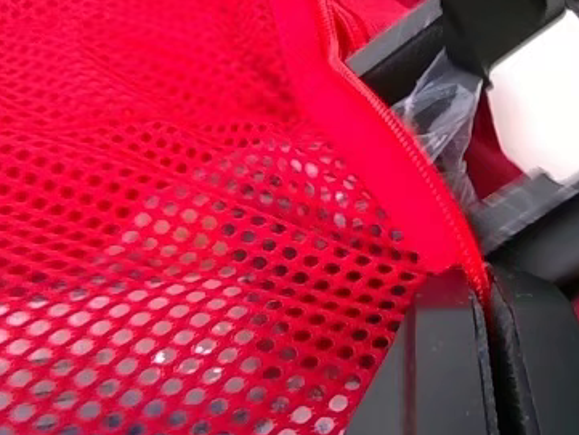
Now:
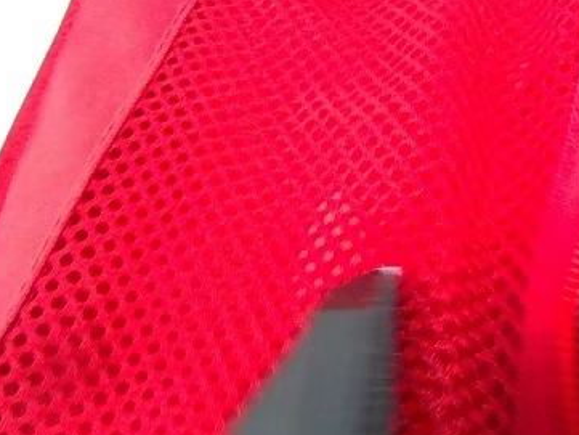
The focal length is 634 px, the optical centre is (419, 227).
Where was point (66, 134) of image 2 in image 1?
out of view
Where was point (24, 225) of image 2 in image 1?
out of view
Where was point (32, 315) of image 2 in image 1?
out of view
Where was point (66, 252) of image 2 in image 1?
out of view
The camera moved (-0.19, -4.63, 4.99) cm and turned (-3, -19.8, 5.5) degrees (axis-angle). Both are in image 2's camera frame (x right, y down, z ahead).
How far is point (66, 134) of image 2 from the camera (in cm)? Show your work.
In image 1: out of view, so can't triangulate
Depth ≈ 13.5 cm
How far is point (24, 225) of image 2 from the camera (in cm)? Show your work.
In image 1: out of view, so can't triangulate
Depth ≈ 12.7 cm
